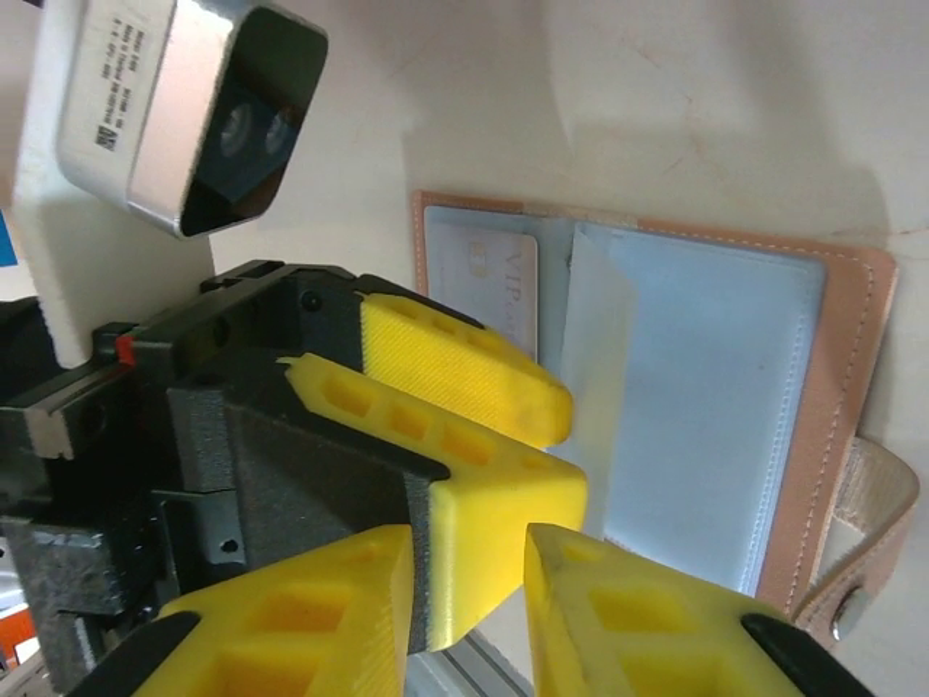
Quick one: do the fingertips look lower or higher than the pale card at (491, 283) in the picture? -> In the picture, the fingertips appear lower than the pale card at (491, 283).
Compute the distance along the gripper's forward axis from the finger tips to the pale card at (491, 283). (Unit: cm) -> 11.1cm from the fingertips.
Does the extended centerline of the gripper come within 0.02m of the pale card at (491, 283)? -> Yep
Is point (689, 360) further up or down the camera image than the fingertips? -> Point (689, 360) is further up in the camera image.
